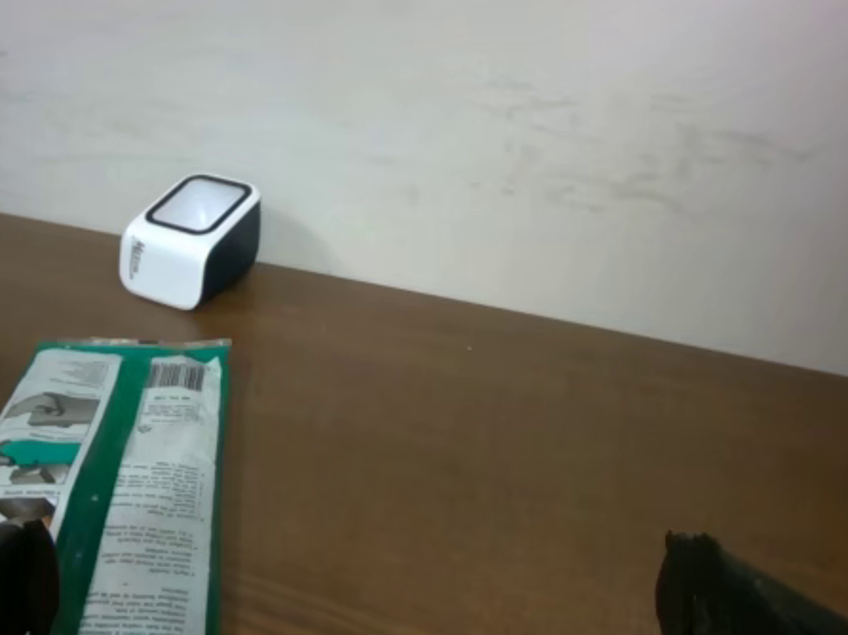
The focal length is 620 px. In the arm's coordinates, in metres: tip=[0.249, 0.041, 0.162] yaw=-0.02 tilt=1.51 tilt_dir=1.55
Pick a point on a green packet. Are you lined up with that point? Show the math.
Green packet: pixel (103, 455)
Spot straight below the gripper: below the image
Offset right in the image ≈ -0.119 m
Offset up in the image ≈ 0.199 m
Image right, in the arm's axes = (cos(yaw), sin(yaw)) = (cos(-0.02), sin(-0.02)) = (1.000, -0.020)
Image up, in the arm's axes = (-sin(yaw), cos(yaw)) = (0.020, 1.000)
Move = offset right * image right + offset up * image up = -0.119 * (1.000, -0.020) + 0.199 * (0.020, 1.000) = (-0.115, 0.201) m
Goal = tip + move = (0.249, 0.041) + (-0.115, 0.201) = (0.134, 0.242) m
Length of the move = sqrt((-0.115)^2 + 0.201^2) = 0.232 m
Lined up (within 0.02 m)? 0.232 >= 0.02, so no
